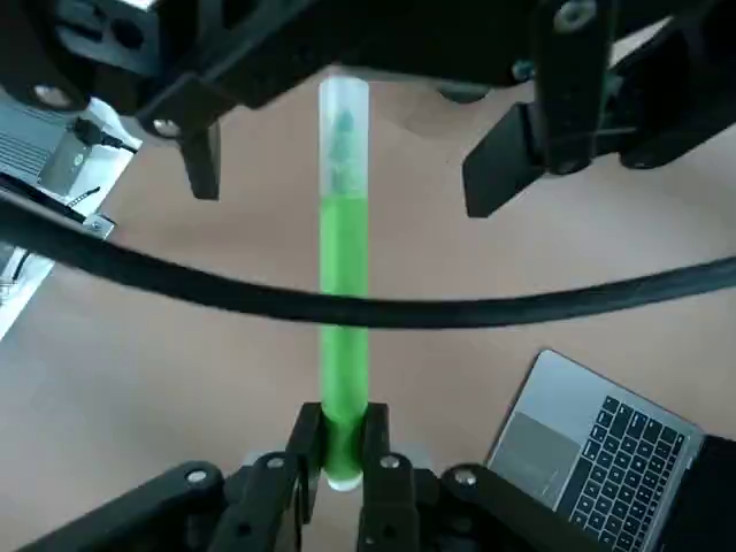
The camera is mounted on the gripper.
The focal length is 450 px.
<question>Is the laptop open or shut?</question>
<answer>The laptop is open, with its keyboard showing.</answer>
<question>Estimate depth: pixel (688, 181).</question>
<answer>582 mm</answer>
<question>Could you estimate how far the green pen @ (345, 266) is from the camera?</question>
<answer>137 mm</answer>
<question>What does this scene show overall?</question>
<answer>Black robotic gripper parts reach in from the top and bottom of the view, and the lower jaws hold a bright green marker-like object with a translucent cap. Below is a plain tan surface with an open laptop at the lower right and some metallic equipment with cables at the left. A thick black cable runs across the middle of the view.</answer>
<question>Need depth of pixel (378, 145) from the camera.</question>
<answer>608 mm</answer>
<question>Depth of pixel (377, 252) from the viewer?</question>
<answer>582 mm</answer>
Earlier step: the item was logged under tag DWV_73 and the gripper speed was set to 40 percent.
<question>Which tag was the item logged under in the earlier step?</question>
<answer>The item was logged under tag DWV_73.</answer>
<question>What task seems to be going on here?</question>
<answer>Robot grippers handling a marker, perhaps uncapping it or handing it over</answer>
